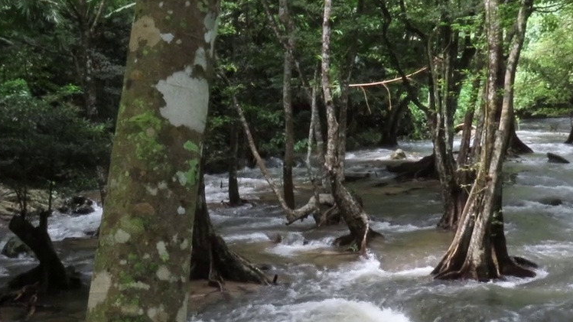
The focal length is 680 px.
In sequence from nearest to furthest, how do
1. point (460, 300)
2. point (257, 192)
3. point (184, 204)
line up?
point (184, 204), point (460, 300), point (257, 192)

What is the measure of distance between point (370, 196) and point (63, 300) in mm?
12111

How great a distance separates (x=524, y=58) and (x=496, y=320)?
14983 millimetres

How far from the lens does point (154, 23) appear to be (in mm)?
2286

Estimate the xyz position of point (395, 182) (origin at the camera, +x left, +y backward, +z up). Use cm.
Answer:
(-367, -2326, -74)

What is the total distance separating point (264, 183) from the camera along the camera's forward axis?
78.7 ft

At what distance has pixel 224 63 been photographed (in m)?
16.1

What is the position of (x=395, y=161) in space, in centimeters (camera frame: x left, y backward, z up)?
(-437, -2776, -2)

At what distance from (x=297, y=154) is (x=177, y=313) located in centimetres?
2539

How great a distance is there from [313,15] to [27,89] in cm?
740

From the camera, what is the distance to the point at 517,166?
975 inches

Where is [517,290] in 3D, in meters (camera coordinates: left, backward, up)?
(-3.45, -10.34, -1.94)

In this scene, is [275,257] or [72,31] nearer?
[275,257]

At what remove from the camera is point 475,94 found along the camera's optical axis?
13.4 m

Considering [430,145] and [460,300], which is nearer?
[460,300]

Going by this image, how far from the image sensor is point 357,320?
30.9ft

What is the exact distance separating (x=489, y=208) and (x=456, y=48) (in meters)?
7.27

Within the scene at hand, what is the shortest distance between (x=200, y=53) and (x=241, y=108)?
1362cm

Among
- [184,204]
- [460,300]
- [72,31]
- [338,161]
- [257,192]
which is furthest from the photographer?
[257,192]

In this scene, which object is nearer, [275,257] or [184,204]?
[184,204]

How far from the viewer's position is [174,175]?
7.15 feet

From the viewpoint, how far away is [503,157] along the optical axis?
10400 millimetres

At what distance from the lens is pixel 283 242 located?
14.8 meters
